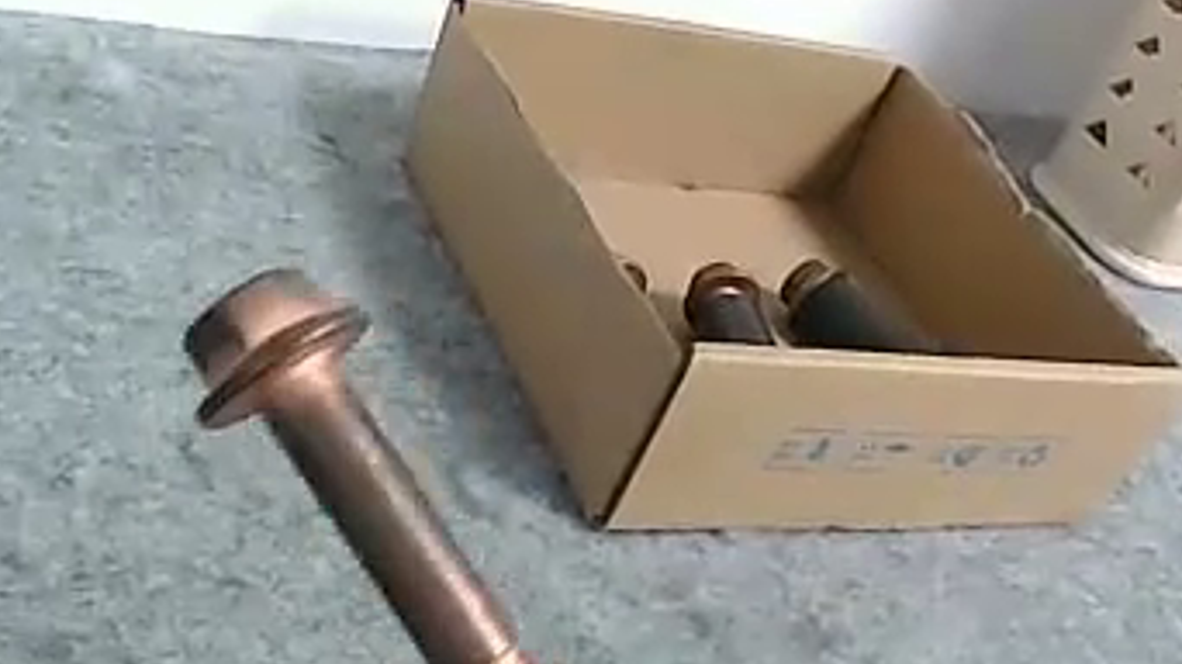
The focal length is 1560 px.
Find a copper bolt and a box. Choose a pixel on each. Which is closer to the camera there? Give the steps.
Copper bolt: pixel (267, 351), depth ≈ 15.2 cm
Box: pixel (589, 143), depth ≈ 45.3 cm
Depths: 15.2 < 45.3
Closer to the camera: copper bolt
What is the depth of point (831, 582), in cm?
36.3
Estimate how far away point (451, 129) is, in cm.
41.1
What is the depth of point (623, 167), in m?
0.464
